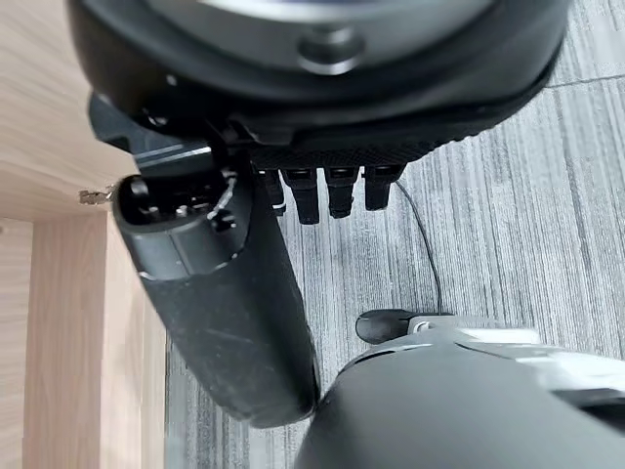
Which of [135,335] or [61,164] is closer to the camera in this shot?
[61,164]

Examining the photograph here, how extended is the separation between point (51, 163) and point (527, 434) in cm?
59.4

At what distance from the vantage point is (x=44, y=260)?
681mm

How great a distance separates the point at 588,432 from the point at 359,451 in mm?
55

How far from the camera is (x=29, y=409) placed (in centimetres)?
65.2

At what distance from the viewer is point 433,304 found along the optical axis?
565 millimetres

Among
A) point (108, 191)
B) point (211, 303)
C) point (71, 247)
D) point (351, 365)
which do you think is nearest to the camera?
point (211, 303)

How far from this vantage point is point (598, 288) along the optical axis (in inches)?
19.88

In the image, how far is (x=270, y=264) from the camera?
67 mm

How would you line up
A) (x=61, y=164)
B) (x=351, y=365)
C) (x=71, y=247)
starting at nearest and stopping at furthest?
(x=351, y=365), (x=61, y=164), (x=71, y=247)

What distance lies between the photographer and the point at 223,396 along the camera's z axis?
0.261 ft

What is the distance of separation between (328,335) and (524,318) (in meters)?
0.354

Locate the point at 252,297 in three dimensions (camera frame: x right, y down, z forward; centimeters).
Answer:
(-1.3, 1.1, 6.5)

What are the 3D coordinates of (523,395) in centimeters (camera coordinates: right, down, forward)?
(6.4, 4.5, 8.9)

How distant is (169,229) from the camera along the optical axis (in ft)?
0.176

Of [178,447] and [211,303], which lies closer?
[211,303]

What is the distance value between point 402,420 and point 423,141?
0.236 feet

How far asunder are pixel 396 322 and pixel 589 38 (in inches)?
25.92

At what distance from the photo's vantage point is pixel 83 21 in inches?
1.73

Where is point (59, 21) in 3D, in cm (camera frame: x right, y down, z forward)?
(-21.9, -19.6, 25.8)

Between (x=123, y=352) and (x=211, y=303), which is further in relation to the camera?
(x=123, y=352)

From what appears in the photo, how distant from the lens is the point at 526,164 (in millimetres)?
559

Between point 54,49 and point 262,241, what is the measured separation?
36.8 centimetres
